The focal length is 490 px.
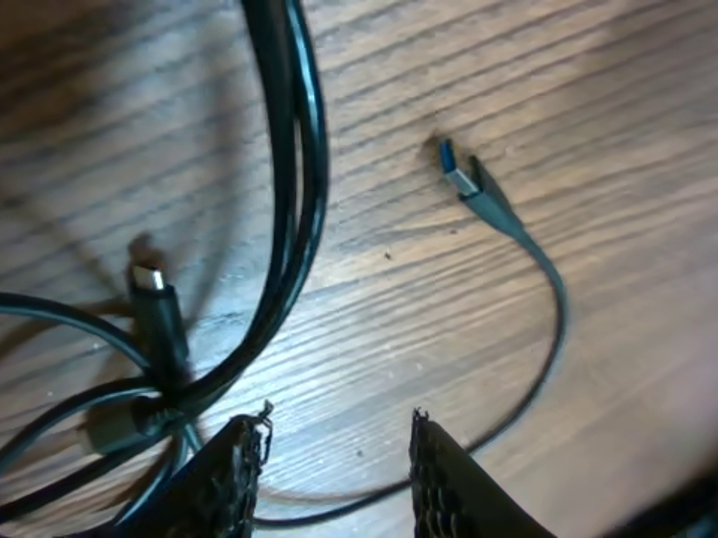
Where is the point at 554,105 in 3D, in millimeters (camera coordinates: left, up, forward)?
(-60, 51, 153)

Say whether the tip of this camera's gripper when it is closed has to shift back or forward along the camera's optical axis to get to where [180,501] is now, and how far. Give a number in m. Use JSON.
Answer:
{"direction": "back", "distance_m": 0.035}

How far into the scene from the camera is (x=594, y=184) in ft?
0.590

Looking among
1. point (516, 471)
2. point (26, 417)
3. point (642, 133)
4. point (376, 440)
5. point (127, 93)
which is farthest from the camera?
point (516, 471)

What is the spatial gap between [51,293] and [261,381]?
2.72 inches

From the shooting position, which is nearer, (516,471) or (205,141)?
(205,141)

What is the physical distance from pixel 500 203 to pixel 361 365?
0.074 meters

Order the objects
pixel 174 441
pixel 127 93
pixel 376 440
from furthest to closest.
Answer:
pixel 376 440 > pixel 174 441 > pixel 127 93

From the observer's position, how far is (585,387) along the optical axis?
0.859 feet

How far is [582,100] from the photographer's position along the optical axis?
0.514 feet

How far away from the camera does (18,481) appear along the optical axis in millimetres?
139

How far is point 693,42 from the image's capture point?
165 mm

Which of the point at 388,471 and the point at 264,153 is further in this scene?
the point at 388,471

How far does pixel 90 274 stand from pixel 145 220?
0.77 inches

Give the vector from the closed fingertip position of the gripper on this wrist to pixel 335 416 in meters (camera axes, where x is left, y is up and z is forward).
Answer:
(0.004, -0.023, 0.091)

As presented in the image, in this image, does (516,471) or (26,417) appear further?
(516,471)

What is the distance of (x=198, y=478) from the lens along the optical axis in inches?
2.60

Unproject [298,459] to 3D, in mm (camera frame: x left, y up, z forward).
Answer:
(24, -75, 190)

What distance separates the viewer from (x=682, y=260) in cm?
23.6

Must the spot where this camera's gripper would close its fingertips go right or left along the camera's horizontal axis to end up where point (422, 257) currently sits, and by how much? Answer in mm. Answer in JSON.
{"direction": "right", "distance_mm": 25}

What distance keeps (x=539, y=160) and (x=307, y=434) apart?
128 mm

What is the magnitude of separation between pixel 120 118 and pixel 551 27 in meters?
0.117

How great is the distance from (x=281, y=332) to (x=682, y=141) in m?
0.168

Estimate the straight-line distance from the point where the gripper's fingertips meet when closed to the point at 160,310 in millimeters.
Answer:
61

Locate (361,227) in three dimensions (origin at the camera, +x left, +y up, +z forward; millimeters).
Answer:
(0, 12, 145)

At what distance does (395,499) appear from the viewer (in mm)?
239

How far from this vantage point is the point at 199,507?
2.36 inches
